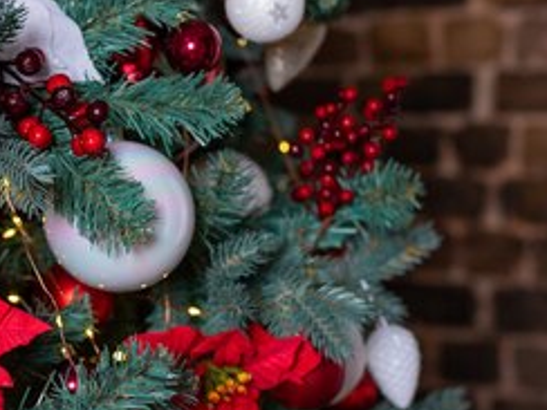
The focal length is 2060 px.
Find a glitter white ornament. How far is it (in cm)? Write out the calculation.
Position in the image: (144, 254)
Endpoints: (84, 283), (182, 173)
Span in the image = sqrt((182 - 84)^2 + (283 - 173)^2) = 147 px
Physical span: about 12.8 cm
Distance from the camera = focal length * physical span / span in the image = 2060 * 12.8 / 147 = 179.4 cm
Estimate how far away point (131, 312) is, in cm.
199.4
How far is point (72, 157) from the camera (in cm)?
176.3
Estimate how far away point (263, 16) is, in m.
1.949
